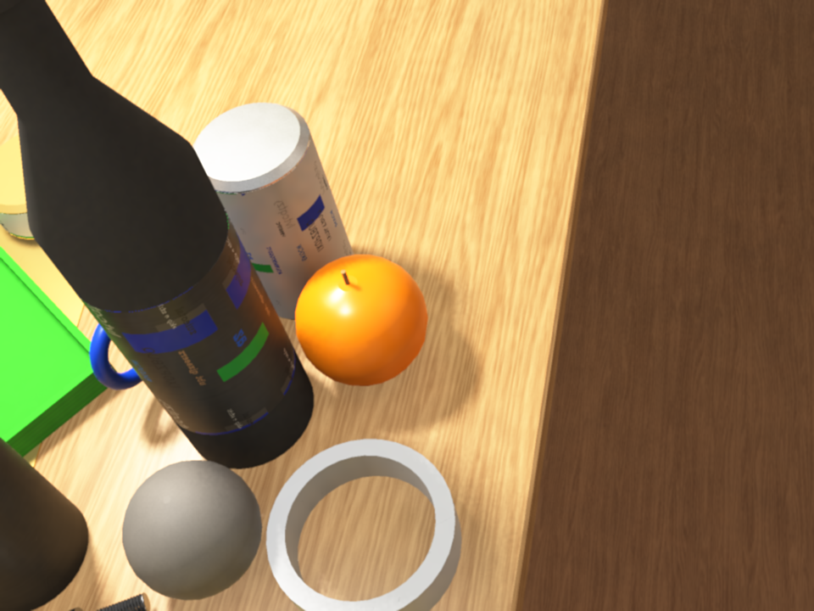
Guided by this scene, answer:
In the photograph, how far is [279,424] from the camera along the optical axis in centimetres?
50.7

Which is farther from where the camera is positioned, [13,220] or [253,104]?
[13,220]

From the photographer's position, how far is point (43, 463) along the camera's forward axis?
0.550 meters

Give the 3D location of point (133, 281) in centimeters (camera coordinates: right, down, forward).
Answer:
(-11.3, -1.0, 39.0)

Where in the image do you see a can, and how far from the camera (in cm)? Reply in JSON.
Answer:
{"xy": [275, 196], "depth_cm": 49.0}

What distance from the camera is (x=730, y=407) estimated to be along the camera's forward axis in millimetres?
1330

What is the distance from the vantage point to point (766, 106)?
165.4cm

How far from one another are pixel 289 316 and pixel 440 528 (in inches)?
6.94

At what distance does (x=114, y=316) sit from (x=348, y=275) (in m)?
0.135

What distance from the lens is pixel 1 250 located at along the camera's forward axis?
0.633 metres

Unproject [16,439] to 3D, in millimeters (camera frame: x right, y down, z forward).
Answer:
(-224, 77, 543)

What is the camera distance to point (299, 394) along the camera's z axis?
1.692 ft

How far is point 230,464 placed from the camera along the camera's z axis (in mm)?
521

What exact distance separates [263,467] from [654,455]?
2.952ft

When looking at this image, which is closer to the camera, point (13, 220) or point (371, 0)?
point (13, 220)

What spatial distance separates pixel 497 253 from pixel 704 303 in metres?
0.946

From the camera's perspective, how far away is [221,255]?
416 millimetres

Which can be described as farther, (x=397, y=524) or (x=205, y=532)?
(x=397, y=524)
